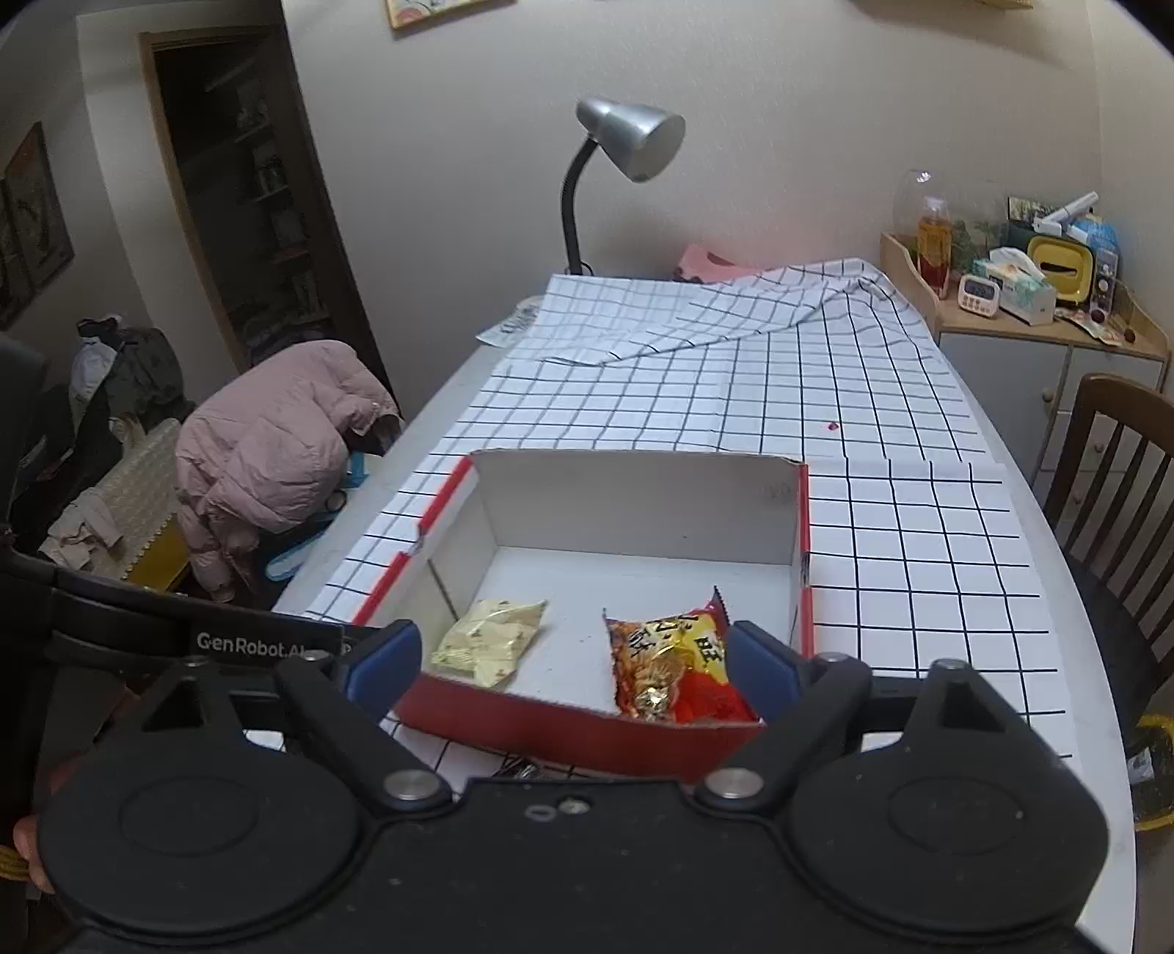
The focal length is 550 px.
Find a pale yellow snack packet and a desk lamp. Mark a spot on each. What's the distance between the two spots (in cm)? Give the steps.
Pale yellow snack packet: pixel (489, 639), depth ~ 39.5 cm
Desk lamp: pixel (624, 147), depth ~ 71.1 cm
Gap across the image ~ 65.6 cm
Depth gap = 71.1 - 39.5 = 31.6 cm
Total distance = sqrt(gap across the image**2 + depth gap**2) = sqrt(65.6**2 + 31.6**2) = 72.8 cm
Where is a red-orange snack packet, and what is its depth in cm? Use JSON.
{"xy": [676, 668], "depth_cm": 31.8}
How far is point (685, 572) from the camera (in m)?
0.456
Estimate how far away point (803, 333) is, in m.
0.784
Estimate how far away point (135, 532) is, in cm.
137.7
